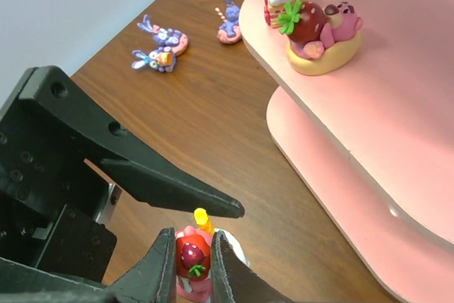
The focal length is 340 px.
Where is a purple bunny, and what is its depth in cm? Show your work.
Pixel: (165, 37)
Opposite edges: (137, 23), (186, 47)
Size in the image = sqrt((186 - 137)**2 + (47 - 23)**2) = 55 px
Physical size ~ 10.6 cm
Distance = focal length * physical size / size in the image = 340 * 10.6 / 55 = 65.5 cm
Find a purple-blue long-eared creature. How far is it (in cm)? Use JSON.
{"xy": [229, 9], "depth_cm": 61.3}
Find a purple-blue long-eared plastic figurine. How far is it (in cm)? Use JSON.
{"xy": [161, 58], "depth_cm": 64.4}
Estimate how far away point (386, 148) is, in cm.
23.7
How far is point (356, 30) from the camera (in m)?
0.27
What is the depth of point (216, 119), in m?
0.57
